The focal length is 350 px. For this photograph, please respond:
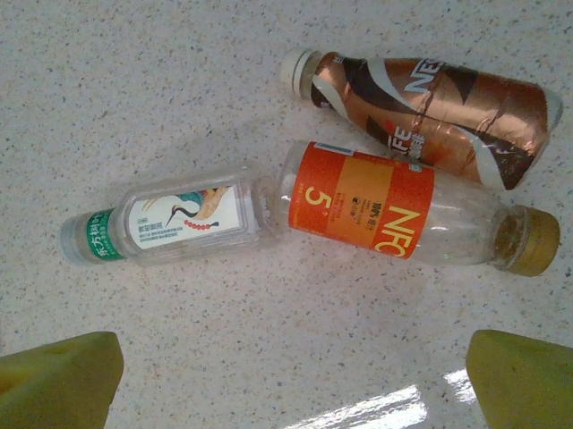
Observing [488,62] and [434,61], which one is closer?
[434,61]

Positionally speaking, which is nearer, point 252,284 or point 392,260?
point 392,260

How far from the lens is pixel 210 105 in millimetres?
282

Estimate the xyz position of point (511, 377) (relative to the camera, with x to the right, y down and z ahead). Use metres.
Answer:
(0.049, 0.035, 0.076)

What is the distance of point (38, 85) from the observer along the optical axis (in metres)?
0.321

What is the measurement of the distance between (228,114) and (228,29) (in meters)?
0.069

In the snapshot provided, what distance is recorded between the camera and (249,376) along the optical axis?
0.270 meters

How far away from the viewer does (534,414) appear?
0.229 feet

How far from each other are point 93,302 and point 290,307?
6.94 inches

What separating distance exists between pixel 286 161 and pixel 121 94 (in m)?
0.185

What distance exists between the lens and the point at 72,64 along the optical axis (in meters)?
0.313

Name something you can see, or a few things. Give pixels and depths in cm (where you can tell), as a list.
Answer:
- green neck band (103, 235)
- brown-sleeved coffee bottle (430, 89): 18.9 cm
- gold cap (539, 242): 18.8 cm

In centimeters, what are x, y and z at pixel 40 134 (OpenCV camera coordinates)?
(-22.8, -7.7, 32.0)

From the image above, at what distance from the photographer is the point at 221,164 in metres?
0.279

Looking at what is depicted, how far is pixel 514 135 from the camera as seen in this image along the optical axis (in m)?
0.175

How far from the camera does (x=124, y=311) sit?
296mm

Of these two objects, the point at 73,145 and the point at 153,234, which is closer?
the point at 153,234

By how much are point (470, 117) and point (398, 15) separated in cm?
11.6
